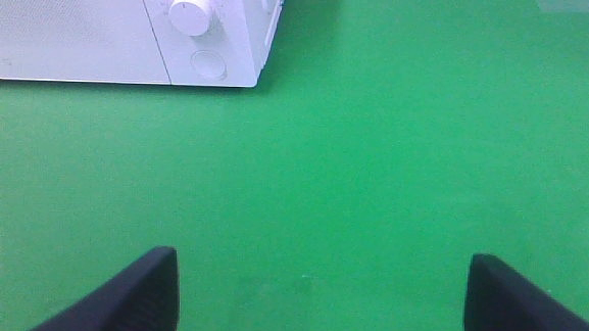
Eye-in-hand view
Q: So in this frame, is the gripper off to the right or the left of the microwave seen at x=164, y=5?
A: right
Q: Hey, the place where the microwave seen at x=164, y=5 is: how would the round button seen at x=191, y=12 have to move to get there, in the camera's left/right, up/down and forward/back? Answer in cm. Count right and down and forward as positive.
A: [-2.8, -1.0, 1.4]
